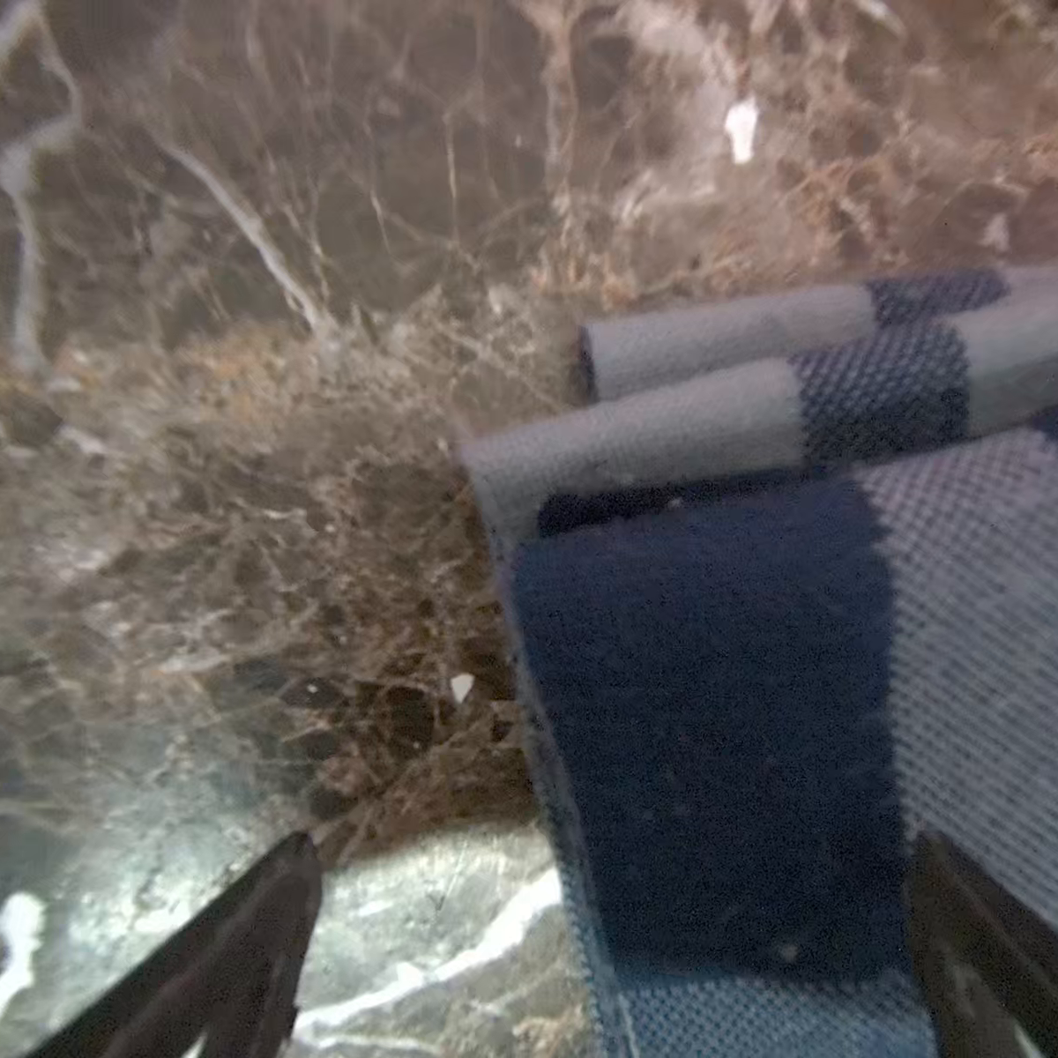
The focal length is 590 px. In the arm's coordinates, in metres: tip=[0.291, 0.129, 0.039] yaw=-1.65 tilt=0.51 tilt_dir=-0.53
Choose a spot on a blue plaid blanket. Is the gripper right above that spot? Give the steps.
Blue plaid blanket: pixel (1001, 589)
Spot straight below the gripper: (613, 869)
Offset right in the picture ≈ 0.056 m
Offset up in the picture ≈ 0.044 m
Picture right, in the arm's axes = (cos(yaw), sin(yaw)) = (cos(-1.65), sin(-1.65)) = (-0.079, -0.997)
Picture up, in the arm's axes = (-sin(yaw), cos(yaw)) = (0.997, -0.079)
Move = offset right * picture right + offset up * picture up = 0.056 * (-0.079, -0.997) + 0.044 * (0.997, -0.079) = (0.039, -0.059) m
Goal = tip + move = (0.291, 0.129) + (0.039, -0.059) = (0.330, 0.070) m
Distance to move = sqrt(0.039^2 + (-0.059)^2) = 0.071 m
Lined up (within 0.02 m)? 0.071 >= 0.02, so no
